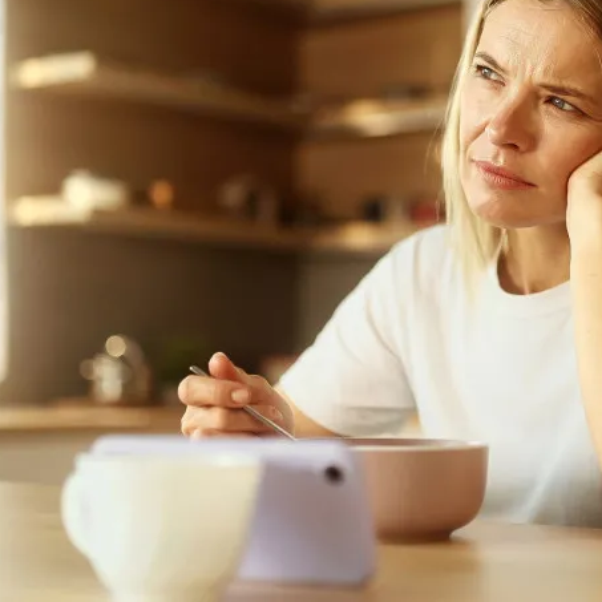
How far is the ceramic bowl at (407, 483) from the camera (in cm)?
94.4
